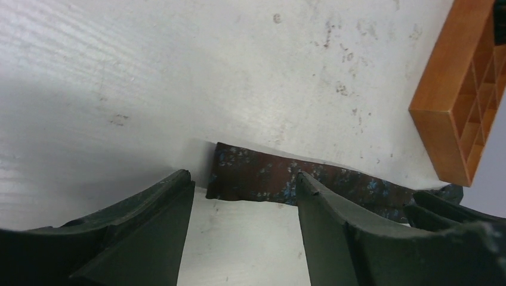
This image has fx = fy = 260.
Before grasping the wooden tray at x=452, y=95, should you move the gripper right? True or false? True.
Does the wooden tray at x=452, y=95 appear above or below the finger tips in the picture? Above.
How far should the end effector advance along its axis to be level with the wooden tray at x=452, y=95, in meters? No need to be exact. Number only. 0.18
